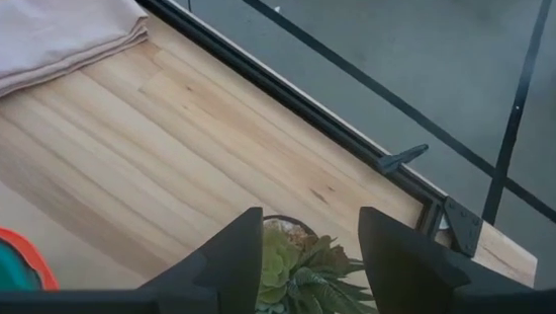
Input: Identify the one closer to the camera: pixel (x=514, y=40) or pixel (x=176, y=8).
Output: Pixel (x=176, y=8).
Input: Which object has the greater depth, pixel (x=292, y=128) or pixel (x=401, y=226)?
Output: Pixel (x=292, y=128).
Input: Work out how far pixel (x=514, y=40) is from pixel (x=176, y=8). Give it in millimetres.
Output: 2618 millimeters.
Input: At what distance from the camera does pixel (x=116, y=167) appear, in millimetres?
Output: 362 millimeters.
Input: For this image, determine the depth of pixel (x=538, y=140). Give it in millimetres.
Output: 1902 millimeters.
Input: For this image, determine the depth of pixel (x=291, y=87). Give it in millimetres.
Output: 450 millimeters.
